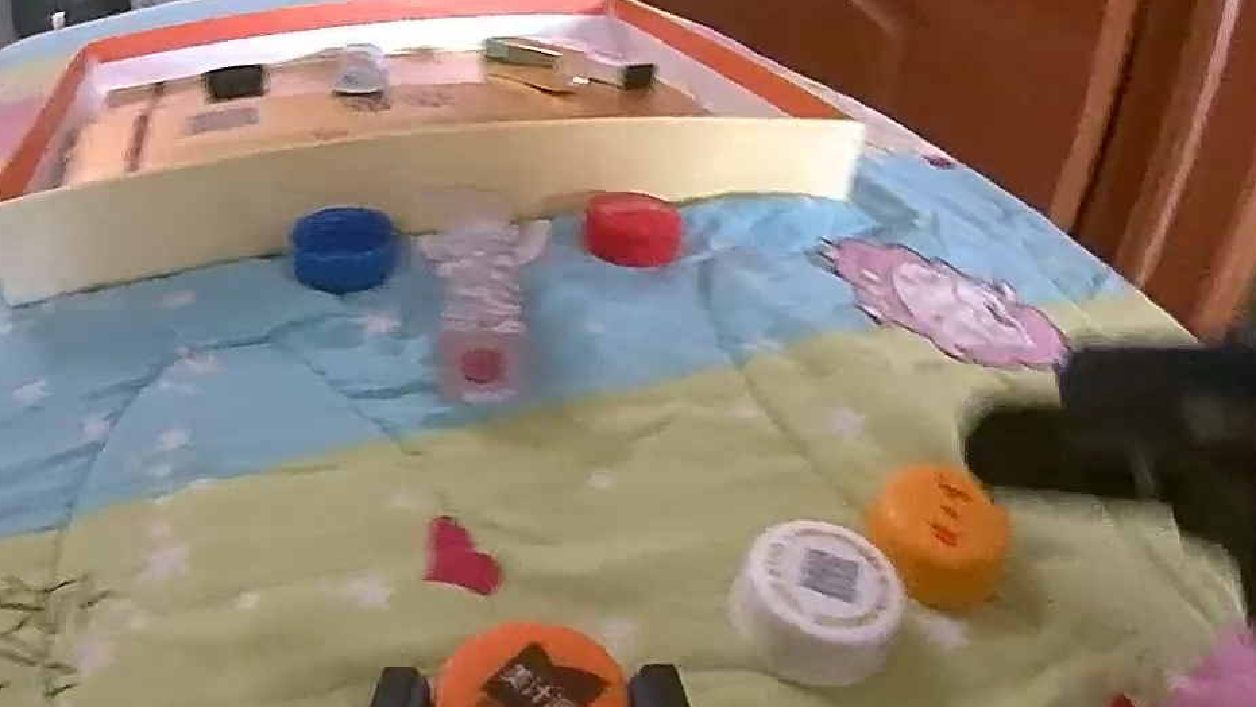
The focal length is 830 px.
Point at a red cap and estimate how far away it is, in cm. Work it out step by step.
Location: (633, 227)
Opposite edges: (583, 230), (683, 230)
Size in pixels = 683 − 583 = 100 px
True size ≈ 3.0 cm
Distance from the camera = focal length × true size / size in pixels = 830 × 3.0 / 100 = 24.9 cm
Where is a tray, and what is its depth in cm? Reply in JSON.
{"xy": [408, 182], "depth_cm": 23.3}
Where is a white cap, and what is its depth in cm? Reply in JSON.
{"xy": [819, 603], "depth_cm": 13.2}
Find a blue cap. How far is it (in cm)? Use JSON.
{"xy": [343, 247], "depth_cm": 22.0}
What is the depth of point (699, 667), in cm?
13.7
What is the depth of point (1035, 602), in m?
0.148
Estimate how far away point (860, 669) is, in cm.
13.2
